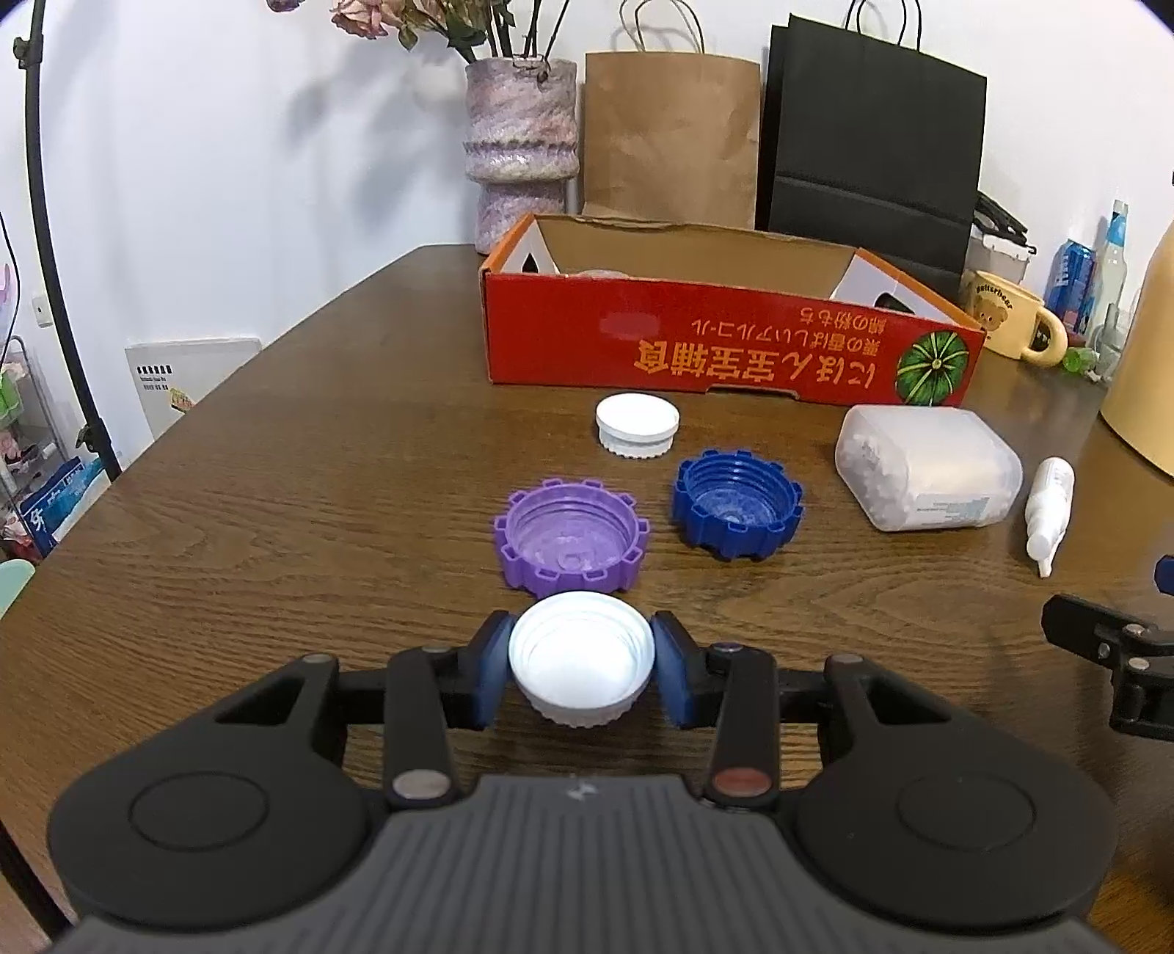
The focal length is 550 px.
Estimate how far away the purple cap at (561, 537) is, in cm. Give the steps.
Real span ≈ 5.5 cm
Opposite edges: (494, 542), (650, 531)
Span in the image = √((650 − 494)² + (542 − 531)²) = 156 px
Distance = focal length × real span / span in the image = 550 × 5.5 / 156 = 19.4 cm
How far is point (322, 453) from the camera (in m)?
0.26
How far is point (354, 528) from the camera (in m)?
0.22
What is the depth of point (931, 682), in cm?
15.9
